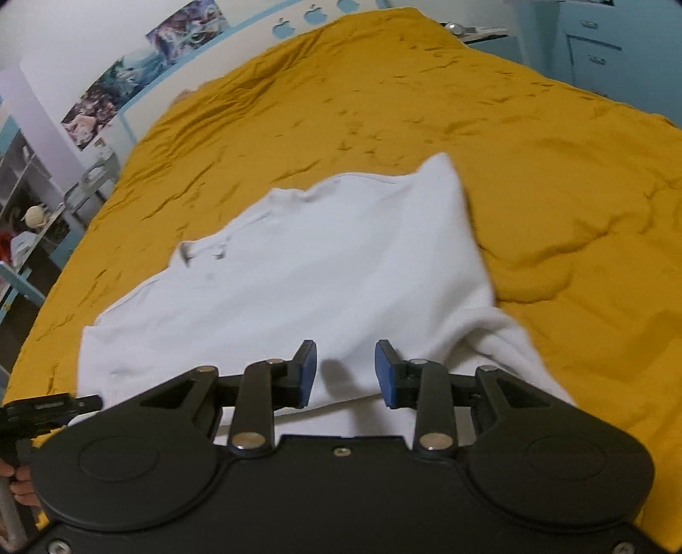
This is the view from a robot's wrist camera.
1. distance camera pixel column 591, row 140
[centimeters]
22.5
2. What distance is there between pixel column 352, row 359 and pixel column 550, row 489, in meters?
0.120
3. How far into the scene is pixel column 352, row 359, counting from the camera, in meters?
0.152
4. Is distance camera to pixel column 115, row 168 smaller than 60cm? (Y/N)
N.
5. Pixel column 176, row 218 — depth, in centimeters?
58.7
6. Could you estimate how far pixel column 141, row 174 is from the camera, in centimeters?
102.4
